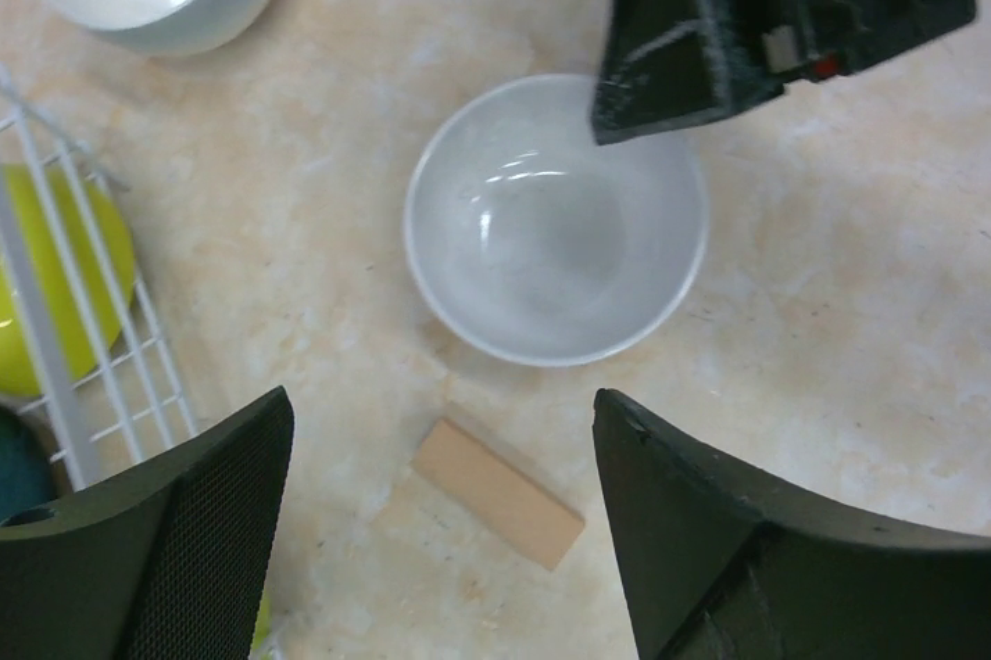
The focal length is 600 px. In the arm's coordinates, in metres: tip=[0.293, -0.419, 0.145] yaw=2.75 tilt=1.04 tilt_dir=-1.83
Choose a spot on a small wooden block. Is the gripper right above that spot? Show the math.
Small wooden block: pixel (460, 465)
Going straight down, the gripper lands at: (499, 412)
Error right in the picture ≈ -0.015 m
Error up in the picture ≈ -0.022 m
Picture right, in the arm's axes = (cos(yaw), sin(yaw)) = (cos(2.75), sin(2.75)) = (-0.924, 0.382)
Picture up, in the arm's axes = (-sin(yaw), cos(yaw)) = (-0.382, -0.924)
Move = error right × picture right + error up × picture up = -0.015 × (-0.924, 0.382) + (-0.022) × (-0.382, -0.924) = (0.022, 0.015) m
Goal = tip + move = (0.293, -0.419) + (0.022, 0.015) = (0.315, -0.404) m
Length of the move = √(0.022² + 0.015²) = 0.027 m
Lined up (within 0.02 m)? 0.027 ≥ 0.02, so no
